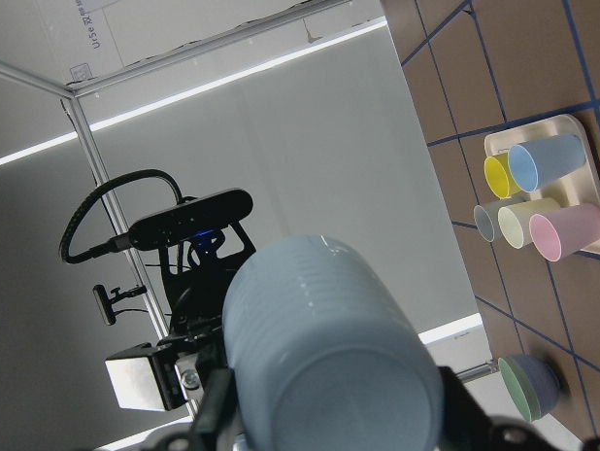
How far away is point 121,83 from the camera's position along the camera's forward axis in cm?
131.1

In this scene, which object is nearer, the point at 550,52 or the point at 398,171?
the point at 550,52

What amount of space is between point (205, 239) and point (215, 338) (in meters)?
0.094

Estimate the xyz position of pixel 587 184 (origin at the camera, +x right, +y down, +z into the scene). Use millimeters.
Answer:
(430, -62, 674)

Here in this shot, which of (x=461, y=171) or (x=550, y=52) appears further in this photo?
(x=461, y=171)

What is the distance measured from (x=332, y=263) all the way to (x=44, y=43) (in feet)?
8.821

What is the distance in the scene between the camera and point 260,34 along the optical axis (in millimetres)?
1303

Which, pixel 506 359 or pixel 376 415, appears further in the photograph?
pixel 506 359

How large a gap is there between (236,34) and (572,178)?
3.135 feet

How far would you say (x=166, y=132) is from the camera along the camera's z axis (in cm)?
233.0

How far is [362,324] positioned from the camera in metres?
0.120

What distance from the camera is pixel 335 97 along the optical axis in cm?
230.3

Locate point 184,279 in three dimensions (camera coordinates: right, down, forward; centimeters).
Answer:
(-7.5, 3.5, 29.4)

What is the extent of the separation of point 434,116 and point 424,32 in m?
0.217

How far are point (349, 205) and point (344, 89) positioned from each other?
59.1 cm

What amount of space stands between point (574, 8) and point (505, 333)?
893 millimetres

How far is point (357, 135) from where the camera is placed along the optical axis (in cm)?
233.0

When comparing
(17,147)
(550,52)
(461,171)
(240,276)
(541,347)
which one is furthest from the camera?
(17,147)

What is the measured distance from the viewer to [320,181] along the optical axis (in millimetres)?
2365

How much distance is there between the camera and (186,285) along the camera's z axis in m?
0.290

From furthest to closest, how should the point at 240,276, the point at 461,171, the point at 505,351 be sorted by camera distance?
the point at 505,351 → the point at 461,171 → the point at 240,276

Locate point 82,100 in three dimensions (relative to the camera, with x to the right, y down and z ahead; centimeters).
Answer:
(-63.7, -36.5, 131.5)

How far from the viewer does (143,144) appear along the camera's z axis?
7.679ft
